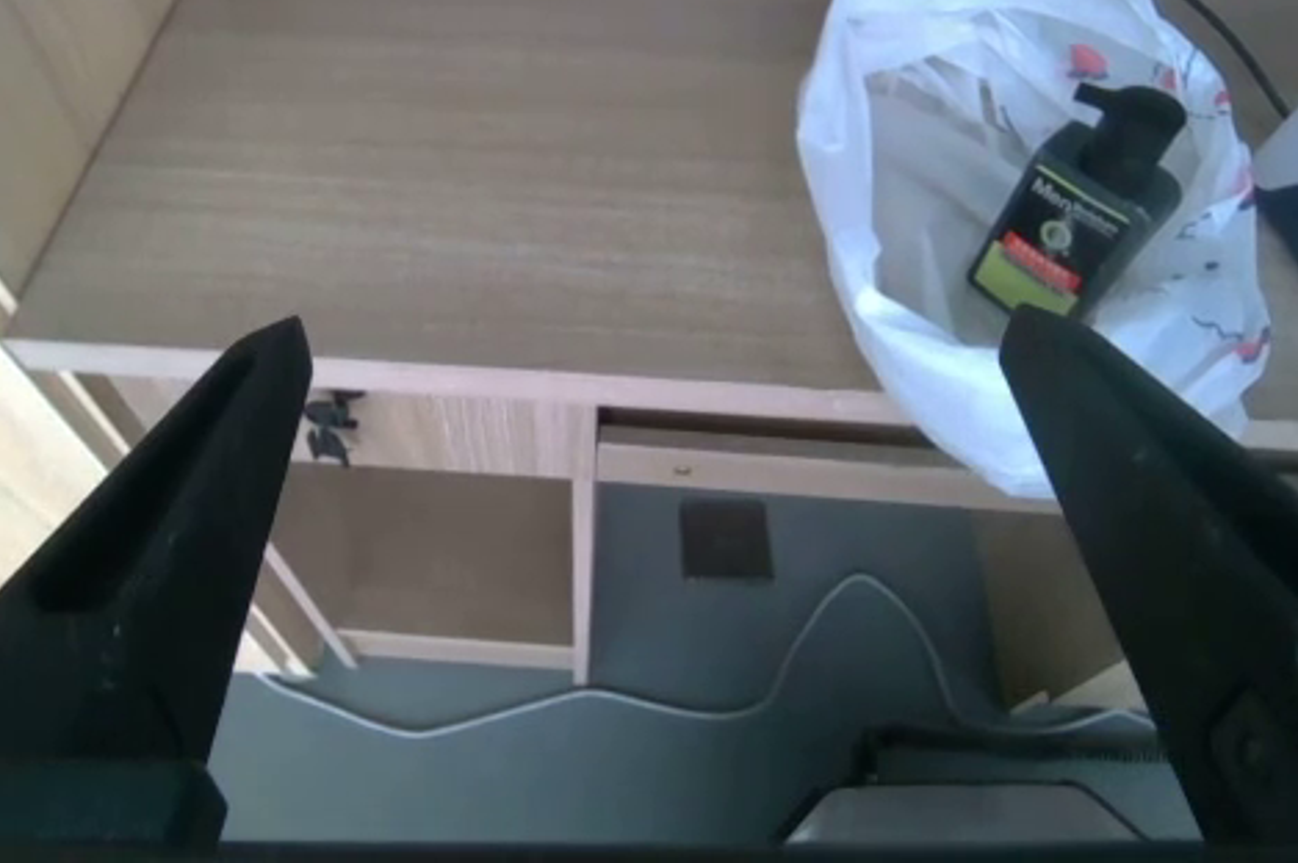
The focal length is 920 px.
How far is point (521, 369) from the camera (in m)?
0.471
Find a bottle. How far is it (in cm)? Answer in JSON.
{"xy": [1094, 200], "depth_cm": 42.4}
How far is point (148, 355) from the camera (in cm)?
48.4
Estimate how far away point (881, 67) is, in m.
0.576
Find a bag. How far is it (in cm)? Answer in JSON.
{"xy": [989, 17], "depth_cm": 56.1}
